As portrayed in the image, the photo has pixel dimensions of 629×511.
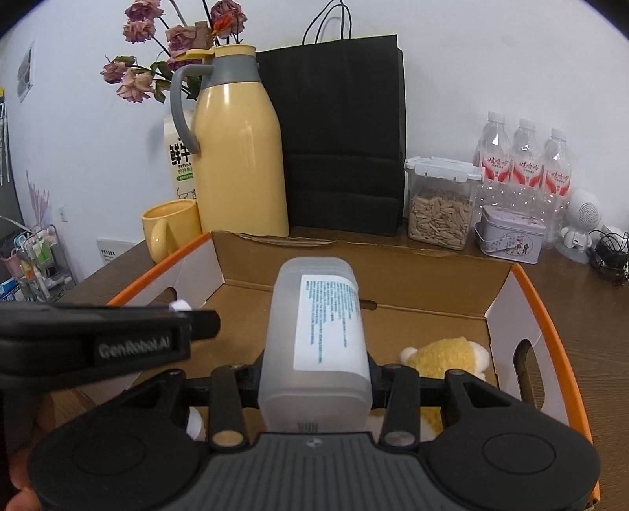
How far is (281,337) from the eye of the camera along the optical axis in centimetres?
10.1

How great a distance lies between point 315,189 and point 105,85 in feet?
2.943

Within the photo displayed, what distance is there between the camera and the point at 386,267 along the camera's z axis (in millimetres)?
279

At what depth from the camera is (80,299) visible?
34.2 cm

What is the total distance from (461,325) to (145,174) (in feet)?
3.010

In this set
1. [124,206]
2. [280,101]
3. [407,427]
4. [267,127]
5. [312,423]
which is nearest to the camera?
[407,427]

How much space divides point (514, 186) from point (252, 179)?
43.4 centimetres

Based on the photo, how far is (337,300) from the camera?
11.5 centimetres

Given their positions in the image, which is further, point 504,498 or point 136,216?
point 136,216

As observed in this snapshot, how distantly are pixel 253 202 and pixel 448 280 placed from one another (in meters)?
0.278

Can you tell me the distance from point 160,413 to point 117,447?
0.056 feet

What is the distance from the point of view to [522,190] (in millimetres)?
398

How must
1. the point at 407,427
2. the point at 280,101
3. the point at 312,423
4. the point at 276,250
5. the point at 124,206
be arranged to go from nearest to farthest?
the point at 407,427
the point at 312,423
the point at 276,250
the point at 280,101
the point at 124,206

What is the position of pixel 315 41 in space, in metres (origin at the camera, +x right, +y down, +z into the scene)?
(0.000, -0.469, 0.425)

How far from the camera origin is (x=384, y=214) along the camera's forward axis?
17.95 inches

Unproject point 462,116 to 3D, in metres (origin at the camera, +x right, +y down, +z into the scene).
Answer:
(0.267, -0.303, 0.420)

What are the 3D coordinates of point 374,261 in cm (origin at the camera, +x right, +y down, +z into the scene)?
(5.8, -2.1, 28.0)

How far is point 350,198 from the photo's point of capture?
1.526ft

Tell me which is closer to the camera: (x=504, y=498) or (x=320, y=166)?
(x=504, y=498)

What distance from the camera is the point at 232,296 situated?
0.332m

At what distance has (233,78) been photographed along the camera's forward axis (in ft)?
1.045

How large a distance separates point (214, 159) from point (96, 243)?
111.6cm

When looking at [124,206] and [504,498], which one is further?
[124,206]
